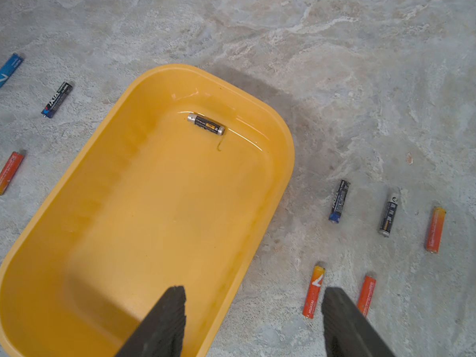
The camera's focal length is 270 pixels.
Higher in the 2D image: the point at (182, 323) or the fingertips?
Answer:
the fingertips
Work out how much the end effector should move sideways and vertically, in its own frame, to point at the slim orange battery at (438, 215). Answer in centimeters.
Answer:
19 to the right, then 9 down
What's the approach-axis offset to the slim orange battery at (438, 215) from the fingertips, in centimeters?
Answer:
15
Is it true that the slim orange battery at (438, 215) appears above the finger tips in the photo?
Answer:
yes
